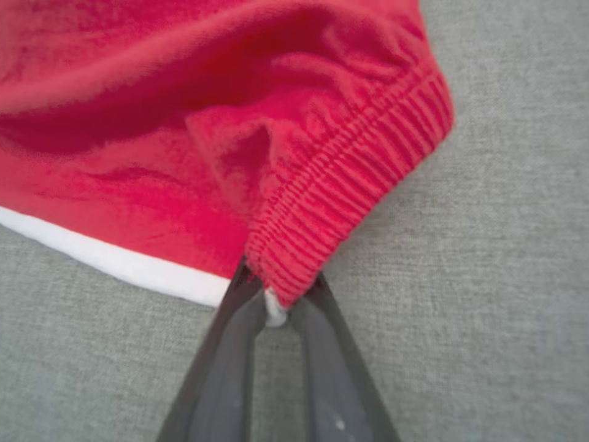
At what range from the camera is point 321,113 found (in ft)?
0.284

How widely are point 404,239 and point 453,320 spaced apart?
26mm

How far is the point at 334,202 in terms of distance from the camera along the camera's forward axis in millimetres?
80

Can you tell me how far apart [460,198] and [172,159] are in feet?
0.339

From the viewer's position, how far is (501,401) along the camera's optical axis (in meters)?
0.077

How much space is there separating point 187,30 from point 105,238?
8.1cm

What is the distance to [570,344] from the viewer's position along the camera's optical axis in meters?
0.080

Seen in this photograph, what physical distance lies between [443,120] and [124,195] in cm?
11.5

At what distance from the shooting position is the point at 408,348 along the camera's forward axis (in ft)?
0.277

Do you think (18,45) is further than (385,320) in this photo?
Yes

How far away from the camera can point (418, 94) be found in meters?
0.080

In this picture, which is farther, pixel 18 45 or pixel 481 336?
pixel 18 45

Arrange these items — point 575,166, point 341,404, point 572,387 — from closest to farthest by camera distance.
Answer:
point 341,404
point 572,387
point 575,166

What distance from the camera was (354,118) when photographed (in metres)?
0.080

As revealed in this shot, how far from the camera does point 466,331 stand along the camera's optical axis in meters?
0.084

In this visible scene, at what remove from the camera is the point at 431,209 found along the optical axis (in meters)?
0.099

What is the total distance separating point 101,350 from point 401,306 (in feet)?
0.323

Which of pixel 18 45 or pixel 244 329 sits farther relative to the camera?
pixel 18 45

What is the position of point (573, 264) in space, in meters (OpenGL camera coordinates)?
(0.076, -0.012, -0.087)

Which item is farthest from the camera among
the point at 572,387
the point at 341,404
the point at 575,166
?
the point at 575,166

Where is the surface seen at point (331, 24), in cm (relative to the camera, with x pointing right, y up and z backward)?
(1.0, 5.6, -8.6)

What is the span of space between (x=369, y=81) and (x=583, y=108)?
0.081 metres

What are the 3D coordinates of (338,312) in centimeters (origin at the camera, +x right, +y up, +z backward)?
(1.0, -2.2, -7.3)
